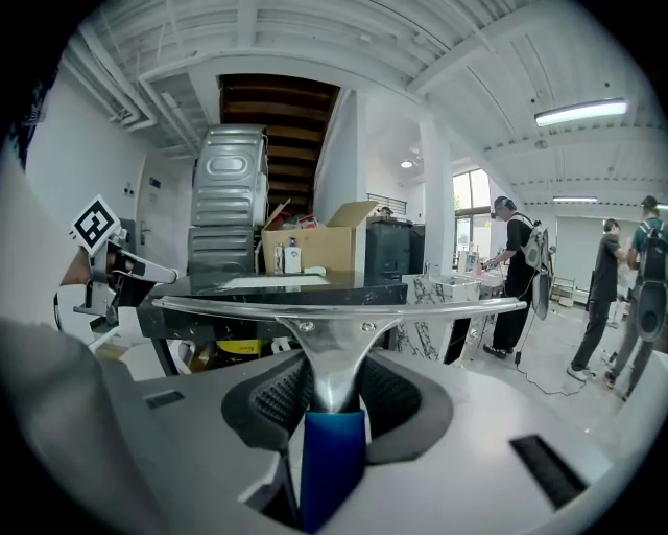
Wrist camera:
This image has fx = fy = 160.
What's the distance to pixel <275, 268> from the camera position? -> Maybe 94.0cm.
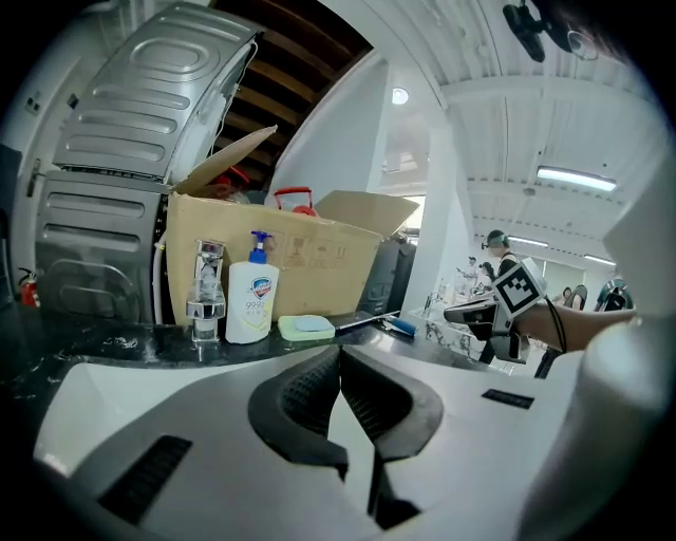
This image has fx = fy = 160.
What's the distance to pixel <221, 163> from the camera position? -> Maybe 28.5cm.
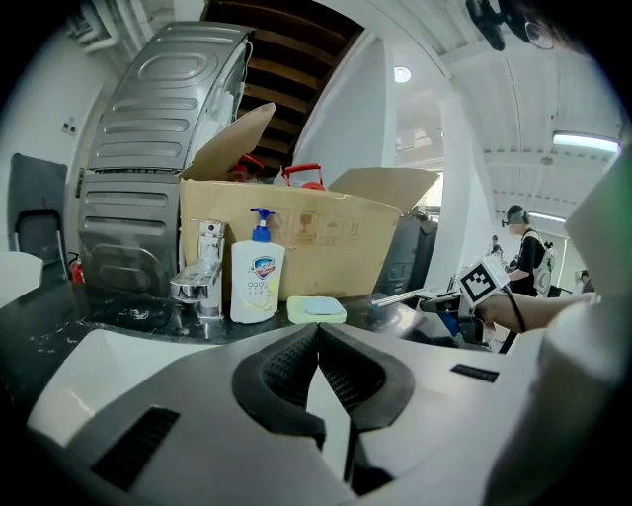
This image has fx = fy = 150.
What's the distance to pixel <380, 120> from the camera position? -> Maybe 65.5cm.
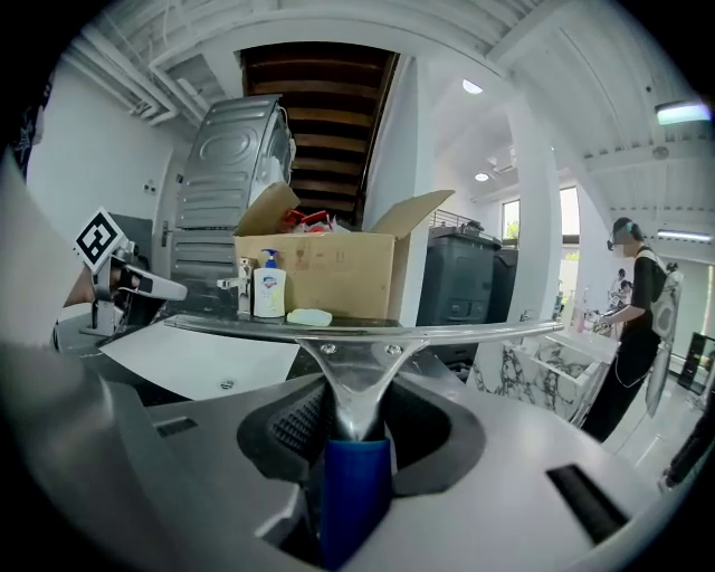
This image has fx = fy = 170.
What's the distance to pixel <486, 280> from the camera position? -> Maybe 103.8cm.
